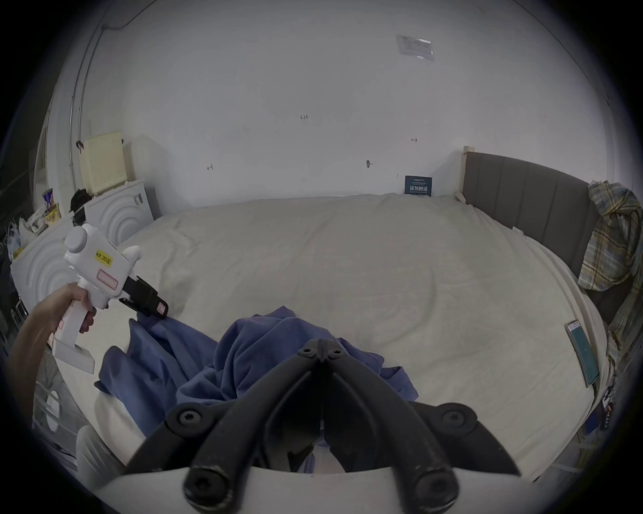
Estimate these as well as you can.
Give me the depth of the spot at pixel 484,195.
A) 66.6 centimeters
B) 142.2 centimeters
A) 66.6 centimeters
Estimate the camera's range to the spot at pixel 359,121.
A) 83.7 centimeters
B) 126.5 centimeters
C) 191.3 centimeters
A) 83.7 centimeters
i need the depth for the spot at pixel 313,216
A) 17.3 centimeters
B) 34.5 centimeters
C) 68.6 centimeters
C) 68.6 centimeters
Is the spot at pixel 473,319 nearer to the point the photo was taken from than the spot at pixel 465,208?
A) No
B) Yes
B) Yes
